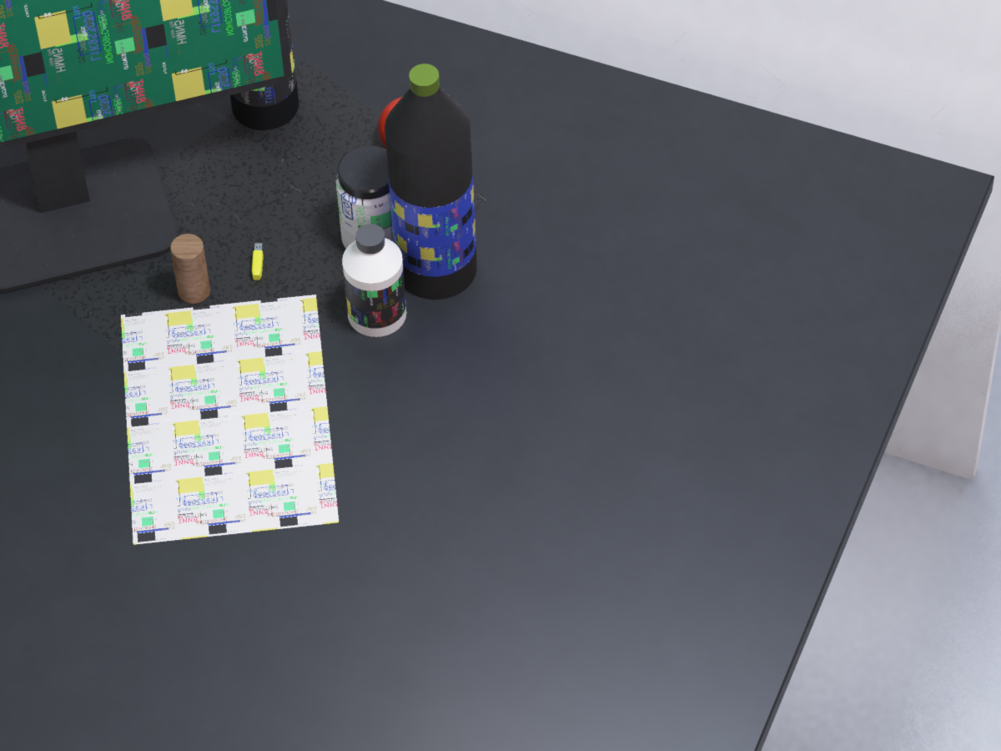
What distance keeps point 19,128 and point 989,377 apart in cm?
131.1

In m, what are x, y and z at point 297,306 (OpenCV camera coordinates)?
(-0.218, -0.074, 3.438)

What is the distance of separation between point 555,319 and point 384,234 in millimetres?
221

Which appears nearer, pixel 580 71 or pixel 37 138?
pixel 37 138

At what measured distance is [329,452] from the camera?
3.323 meters

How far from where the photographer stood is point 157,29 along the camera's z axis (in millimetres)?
3325

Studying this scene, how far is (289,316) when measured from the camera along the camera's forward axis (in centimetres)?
343.0

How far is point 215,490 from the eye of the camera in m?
3.298

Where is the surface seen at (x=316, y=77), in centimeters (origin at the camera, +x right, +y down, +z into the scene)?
(-20.9, -33.8, 363.4)

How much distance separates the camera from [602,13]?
3765 millimetres

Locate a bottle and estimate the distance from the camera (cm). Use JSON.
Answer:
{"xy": [374, 283], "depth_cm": 333.7}

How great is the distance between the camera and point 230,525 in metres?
3.272

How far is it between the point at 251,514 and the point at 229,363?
19.6 centimetres

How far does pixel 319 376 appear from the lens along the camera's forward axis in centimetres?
338.2

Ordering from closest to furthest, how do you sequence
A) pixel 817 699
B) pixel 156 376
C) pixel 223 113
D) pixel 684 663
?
pixel 684 663 → pixel 156 376 → pixel 223 113 → pixel 817 699

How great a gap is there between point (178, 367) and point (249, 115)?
339mm

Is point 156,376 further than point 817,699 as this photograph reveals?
No

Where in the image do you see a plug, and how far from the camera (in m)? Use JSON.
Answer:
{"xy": [257, 261], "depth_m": 3.460}

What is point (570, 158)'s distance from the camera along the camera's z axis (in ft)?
11.658
